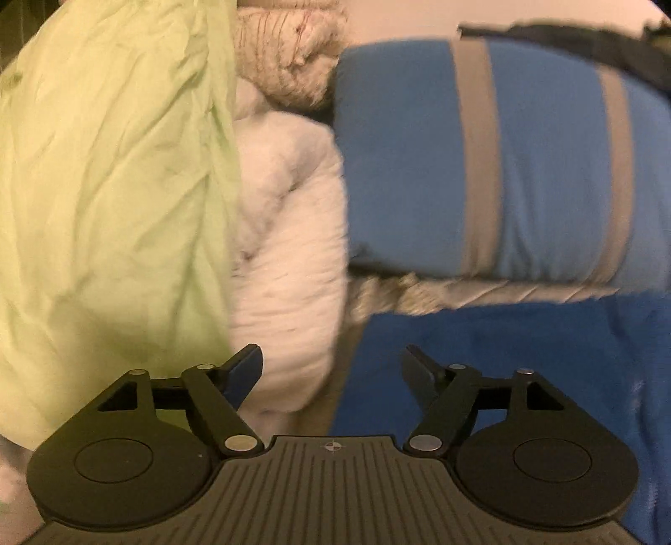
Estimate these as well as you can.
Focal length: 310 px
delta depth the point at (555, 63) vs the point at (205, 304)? ~0.095 m.
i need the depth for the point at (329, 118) ~0.372 m.
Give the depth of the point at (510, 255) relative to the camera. ~0.332 m.
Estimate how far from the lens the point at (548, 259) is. ~0.317 m.
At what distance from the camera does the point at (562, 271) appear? ~0.322 m.
